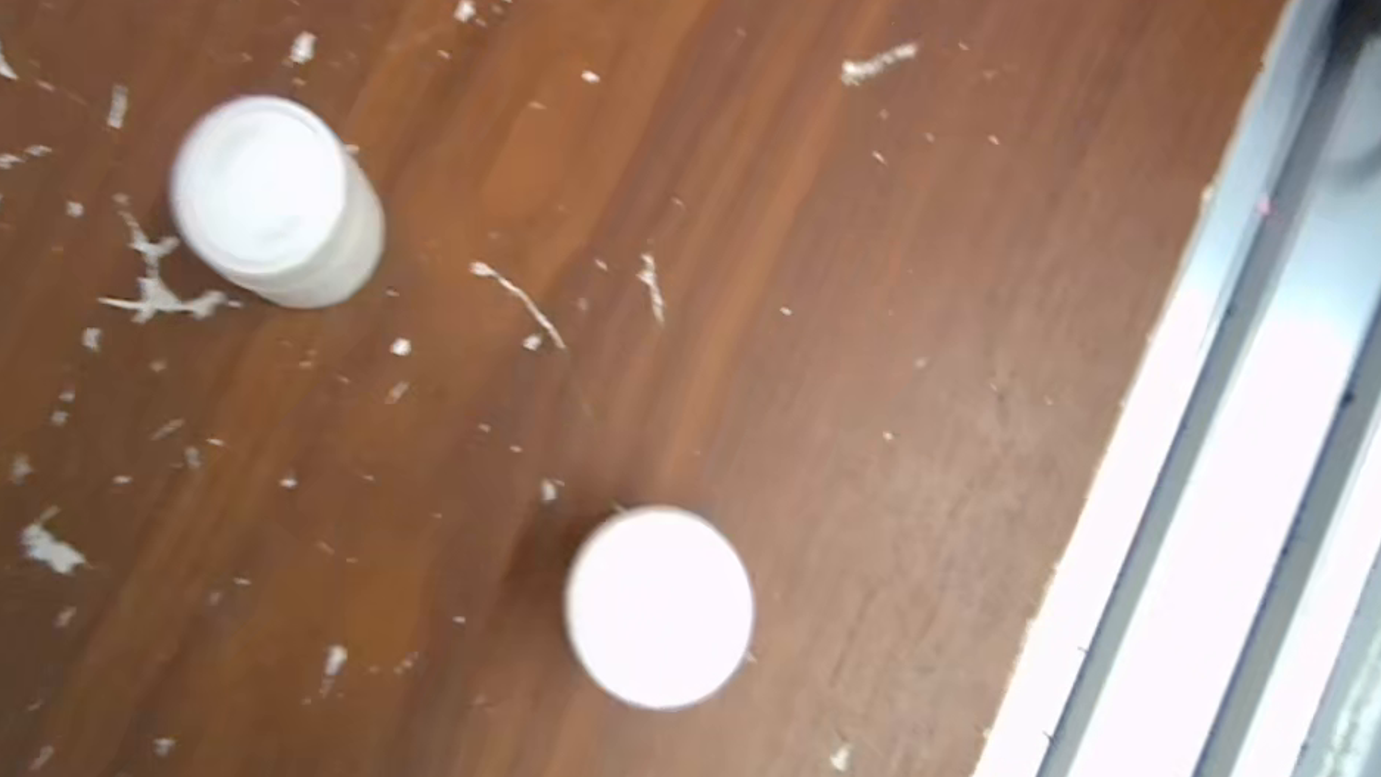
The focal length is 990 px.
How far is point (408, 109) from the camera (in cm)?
22.7
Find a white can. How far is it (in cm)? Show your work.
Pixel: (279, 210)
Endpoints: (215, 269), (341, 143)
Size in the image = √((341 − 215)² + (269 − 143)²) = 178 px
Real size ≈ 3.3 cm
Distance = focal length × real size / size in the image = 990 × 3.3 / 178 = 18.4 cm
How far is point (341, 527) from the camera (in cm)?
21.6
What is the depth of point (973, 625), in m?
0.213
